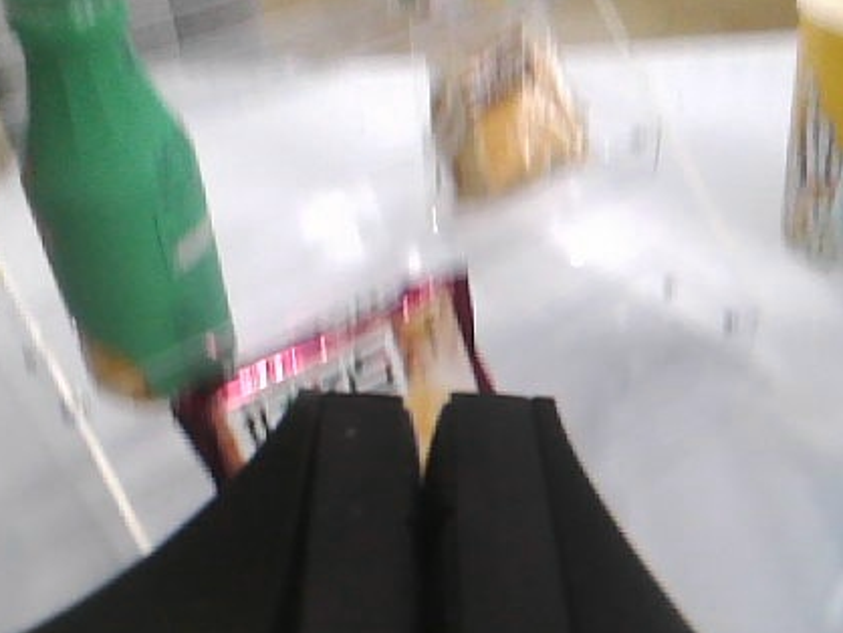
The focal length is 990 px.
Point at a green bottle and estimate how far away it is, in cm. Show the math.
Position in the image: (109, 168)
Edges: (25, 180), (184, 134)
Size in pixels = √((184 - 25)² + (180 - 134)²) = 166 px
Physical size ≈ 6.0 cm
Depth = focal length × physical size / size in pixels = 990 × 6.0 / 166 = 35.8 cm
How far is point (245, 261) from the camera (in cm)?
68.3
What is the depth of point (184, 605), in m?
0.075
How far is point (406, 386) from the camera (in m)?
0.437
